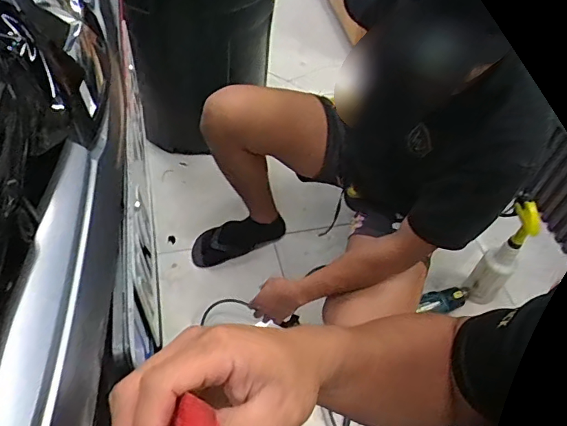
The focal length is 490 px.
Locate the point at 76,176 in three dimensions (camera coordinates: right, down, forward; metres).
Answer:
(-0.152, -0.027, 0.362)

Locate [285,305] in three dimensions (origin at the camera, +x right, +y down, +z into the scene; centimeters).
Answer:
(0.4, 19.6, 104.9)

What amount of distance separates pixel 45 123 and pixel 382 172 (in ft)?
2.65

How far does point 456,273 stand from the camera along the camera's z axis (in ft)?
4.40

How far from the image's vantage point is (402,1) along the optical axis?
73.2cm

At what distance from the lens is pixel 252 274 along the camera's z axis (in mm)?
1307

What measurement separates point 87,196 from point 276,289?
0.73 meters

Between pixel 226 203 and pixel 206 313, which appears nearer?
pixel 206 313

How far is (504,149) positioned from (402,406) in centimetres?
47.9

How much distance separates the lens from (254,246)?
133.5 centimetres

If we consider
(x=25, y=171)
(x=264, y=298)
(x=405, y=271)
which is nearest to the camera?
(x=25, y=171)

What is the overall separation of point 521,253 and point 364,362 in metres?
0.92

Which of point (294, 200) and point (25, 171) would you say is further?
point (294, 200)

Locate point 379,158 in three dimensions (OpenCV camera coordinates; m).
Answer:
(0.200, -0.114, 1.028)

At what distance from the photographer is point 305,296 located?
3.334 feet

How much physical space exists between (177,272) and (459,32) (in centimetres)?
86.5

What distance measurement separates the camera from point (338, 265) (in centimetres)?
98.1

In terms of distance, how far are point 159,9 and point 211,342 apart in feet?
3.35

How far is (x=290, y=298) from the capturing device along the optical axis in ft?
3.40

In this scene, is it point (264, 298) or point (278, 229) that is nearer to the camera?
point (264, 298)

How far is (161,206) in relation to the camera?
1.40 meters

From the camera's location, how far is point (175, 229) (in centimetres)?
138.3

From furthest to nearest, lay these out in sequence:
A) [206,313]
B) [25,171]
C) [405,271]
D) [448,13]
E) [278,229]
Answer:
[278,229] → [206,313] → [405,271] → [448,13] → [25,171]
